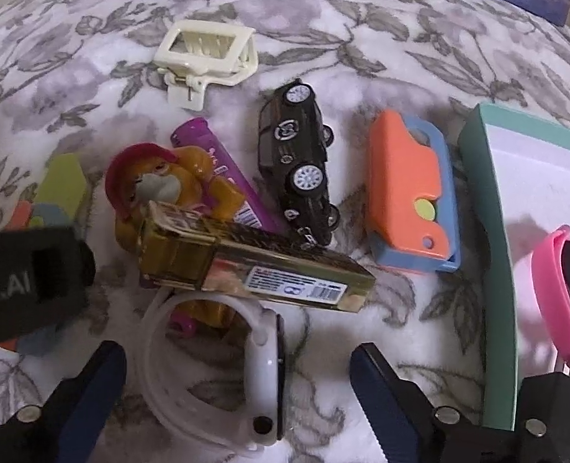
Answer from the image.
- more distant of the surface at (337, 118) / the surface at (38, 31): The surface at (38, 31).
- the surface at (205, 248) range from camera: 83 millimeters.
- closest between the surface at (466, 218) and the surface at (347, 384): The surface at (347, 384).
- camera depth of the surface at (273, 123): 136 millimeters.
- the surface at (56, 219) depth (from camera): 124 millimeters.
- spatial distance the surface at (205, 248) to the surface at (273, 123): 74 millimeters.
